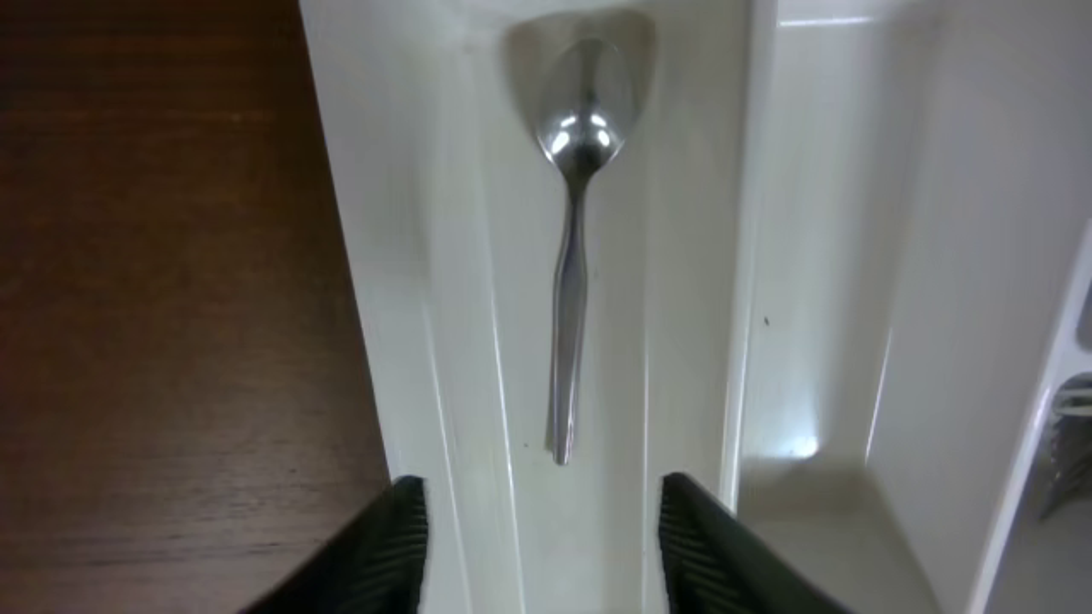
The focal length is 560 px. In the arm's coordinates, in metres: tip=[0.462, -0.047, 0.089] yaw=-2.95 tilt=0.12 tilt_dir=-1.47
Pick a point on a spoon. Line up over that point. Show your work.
Spoon: pixel (586, 104)
Spot straight below the gripper: (542, 315)
Error right in the image ≈ 0.012 m
Error up in the image ≈ 0.066 m
Image right, in the arm's axes = (cos(yaw), sin(yaw)) = (cos(-2.95), sin(-2.95)) = (-0.982, -0.190)
Image up, in the arm's axes = (-sin(yaw), cos(yaw)) = (0.190, -0.982)
Move = error right × image right + error up × image up = 0.012 × (-0.982, -0.190) + 0.066 × (0.190, -0.982) = (0.001, -0.067) m
Goal = tip + move = (0.462, -0.047) + (0.001, -0.067) = (0.463, -0.114) m
Distance to move = √(0.001² + (-0.067)²) = 0.067 m
Lined up already (within 0.02 m)? 0.067 ≥ 0.02, so no
